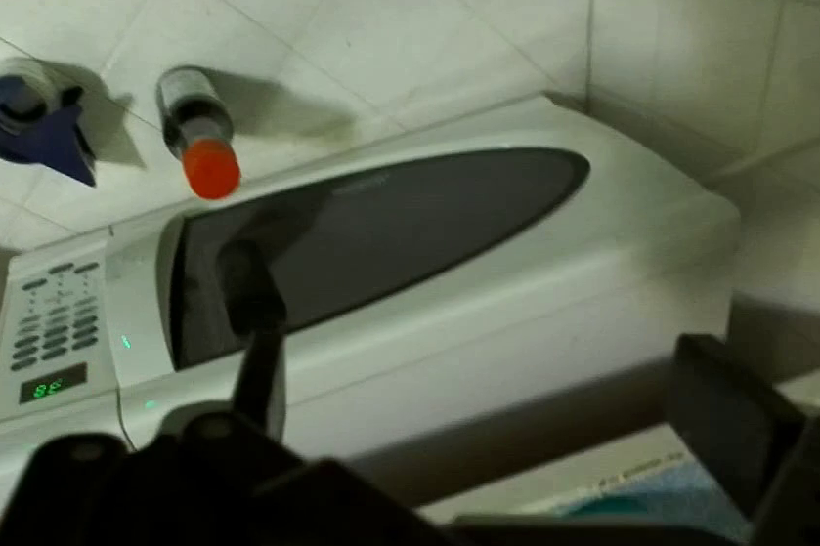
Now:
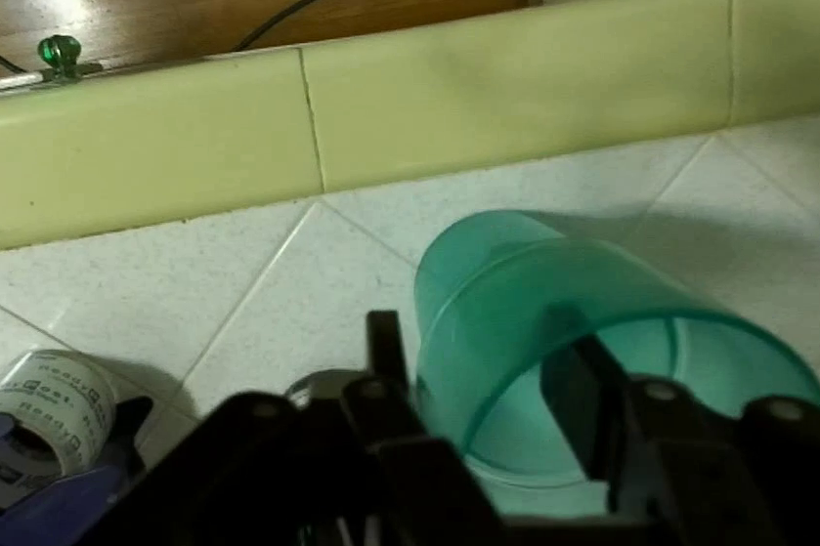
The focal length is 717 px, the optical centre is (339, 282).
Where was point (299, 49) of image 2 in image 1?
out of view
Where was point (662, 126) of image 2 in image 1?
out of view
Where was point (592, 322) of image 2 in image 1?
moved
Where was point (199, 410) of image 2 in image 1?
[111, 94]
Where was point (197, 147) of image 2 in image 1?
out of view
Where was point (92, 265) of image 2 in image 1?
[40, 3]
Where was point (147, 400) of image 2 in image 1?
[79, 88]
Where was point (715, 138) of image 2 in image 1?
out of view
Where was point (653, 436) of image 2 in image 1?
on the gripper
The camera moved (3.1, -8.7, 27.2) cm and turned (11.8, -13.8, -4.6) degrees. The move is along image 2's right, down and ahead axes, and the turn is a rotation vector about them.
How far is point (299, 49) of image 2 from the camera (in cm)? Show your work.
Match in image 1: out of view, so can't triangulate
Estimated depth ≈ 25.8 cm
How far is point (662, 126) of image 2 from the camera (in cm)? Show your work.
Match in image 1: out of view, so can't triangulate
Estimated depth ≈ 26.9 cm
